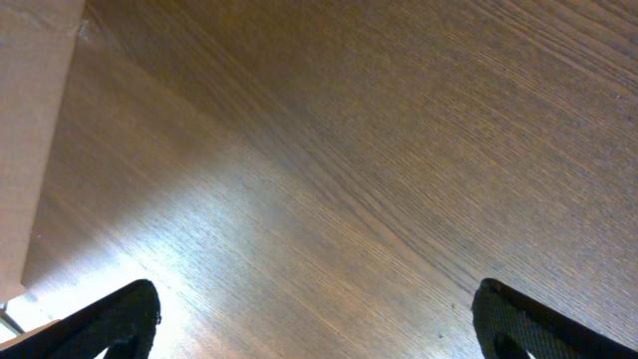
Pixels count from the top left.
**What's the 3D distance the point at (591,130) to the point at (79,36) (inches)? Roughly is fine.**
About 18 inches.

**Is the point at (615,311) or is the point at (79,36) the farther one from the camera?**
The point at (79,36) sits farther back.

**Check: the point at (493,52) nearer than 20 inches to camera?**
Yes.

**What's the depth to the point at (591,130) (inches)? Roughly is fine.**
Roughly 8 inches.

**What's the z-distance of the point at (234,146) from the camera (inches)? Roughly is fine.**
Depth: 11 inches.

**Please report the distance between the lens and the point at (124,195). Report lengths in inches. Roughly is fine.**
About 14 inches.

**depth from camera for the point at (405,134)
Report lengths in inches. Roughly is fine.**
Depth: 9 inches.

